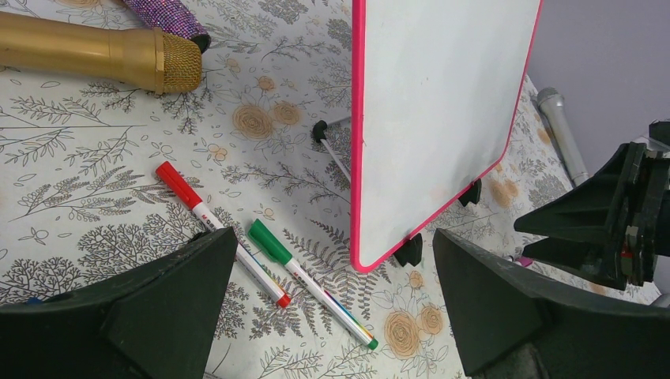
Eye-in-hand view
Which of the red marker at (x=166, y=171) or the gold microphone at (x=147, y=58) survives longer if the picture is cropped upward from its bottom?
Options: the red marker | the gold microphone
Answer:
the gold microphone
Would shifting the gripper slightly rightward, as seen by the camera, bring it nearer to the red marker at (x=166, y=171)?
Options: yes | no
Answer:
no
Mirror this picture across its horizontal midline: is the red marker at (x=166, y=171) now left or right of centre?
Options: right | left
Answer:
left
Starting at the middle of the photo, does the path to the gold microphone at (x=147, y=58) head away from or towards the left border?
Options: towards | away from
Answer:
towards
